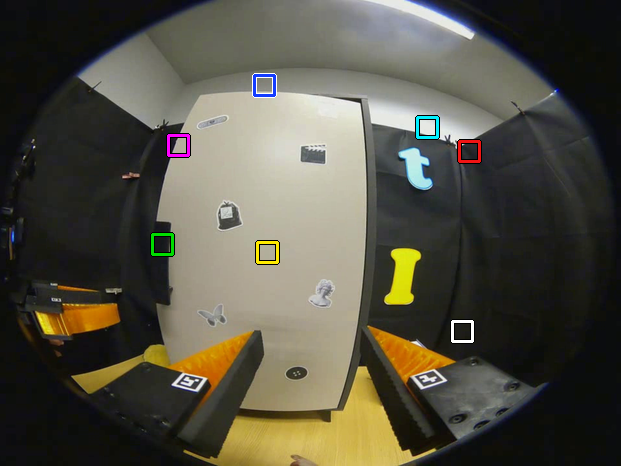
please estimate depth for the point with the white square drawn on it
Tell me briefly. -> Depth: 66.0 centimeters.
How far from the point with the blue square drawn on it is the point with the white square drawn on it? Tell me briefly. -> It comes to 196.5 centimeters.
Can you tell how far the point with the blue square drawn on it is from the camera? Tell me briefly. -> 104.1 centimeters.
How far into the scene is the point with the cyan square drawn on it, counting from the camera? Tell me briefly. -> 98.6 centimeters.
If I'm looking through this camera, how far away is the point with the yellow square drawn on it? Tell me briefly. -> 30.1 centimeters, roughly.
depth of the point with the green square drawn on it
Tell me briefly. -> 27.6 centimeters.
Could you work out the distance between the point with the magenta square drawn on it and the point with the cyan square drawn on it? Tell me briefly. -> That's roughly 131.6 centimeters.
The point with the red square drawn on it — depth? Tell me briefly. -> I'd estimate 83.5 centimeters.
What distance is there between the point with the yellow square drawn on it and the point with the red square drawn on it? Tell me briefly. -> Around 124.7 centimeters, point to point.
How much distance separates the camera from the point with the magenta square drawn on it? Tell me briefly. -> The point with the magenta square drawn on it sits about 30.3 centimeters away.
